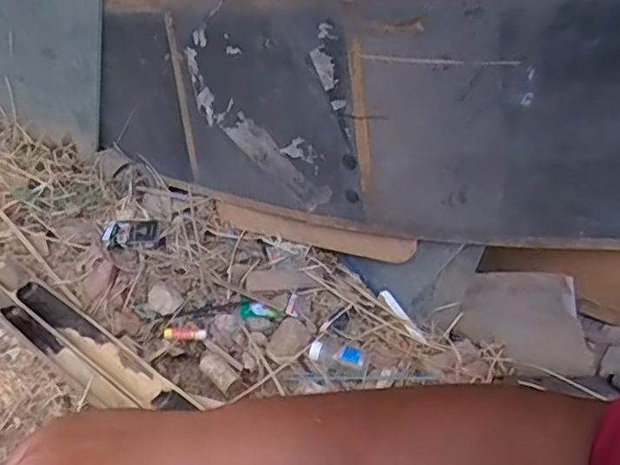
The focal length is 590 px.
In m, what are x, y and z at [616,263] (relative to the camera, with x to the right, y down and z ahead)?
(0.490, 0.049, 0.940)

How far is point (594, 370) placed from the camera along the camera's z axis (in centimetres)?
99.0

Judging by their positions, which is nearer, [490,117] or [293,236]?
[490,117]

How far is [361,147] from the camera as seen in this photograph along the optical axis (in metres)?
0.932

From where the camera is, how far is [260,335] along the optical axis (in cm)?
103.0

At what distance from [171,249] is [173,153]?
22.4 cm

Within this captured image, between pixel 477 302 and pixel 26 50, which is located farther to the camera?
pixel 26 50

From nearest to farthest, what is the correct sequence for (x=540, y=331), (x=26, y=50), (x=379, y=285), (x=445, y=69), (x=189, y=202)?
1. (x=445, y=69)
2. (x=540, y=331)
3. (x=379, y=285)
4. (x=189, y=202)
5. (x=26, y=50)

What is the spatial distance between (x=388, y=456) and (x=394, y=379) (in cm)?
68.1

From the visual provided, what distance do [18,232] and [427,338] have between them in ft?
2.701

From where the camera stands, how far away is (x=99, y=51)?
1305 millimetres

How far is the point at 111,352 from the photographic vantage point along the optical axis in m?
0.988

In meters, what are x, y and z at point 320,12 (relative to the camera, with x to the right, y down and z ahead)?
(0.014, -0.318, 0.855)

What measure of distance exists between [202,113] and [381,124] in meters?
0.414

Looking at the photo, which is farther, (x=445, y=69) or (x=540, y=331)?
(x=540, y=331)

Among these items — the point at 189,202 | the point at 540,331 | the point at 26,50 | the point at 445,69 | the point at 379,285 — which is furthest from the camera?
the point at 26,50

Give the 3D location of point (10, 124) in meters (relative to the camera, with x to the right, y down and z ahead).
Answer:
(-0.753, -0.272, 1.489)

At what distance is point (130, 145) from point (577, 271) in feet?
3.212

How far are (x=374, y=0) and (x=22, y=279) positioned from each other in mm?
803

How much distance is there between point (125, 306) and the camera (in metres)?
1.092

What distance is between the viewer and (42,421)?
3.107 ft

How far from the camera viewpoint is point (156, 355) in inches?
40.54

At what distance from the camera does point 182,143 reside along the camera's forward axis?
1.234 m
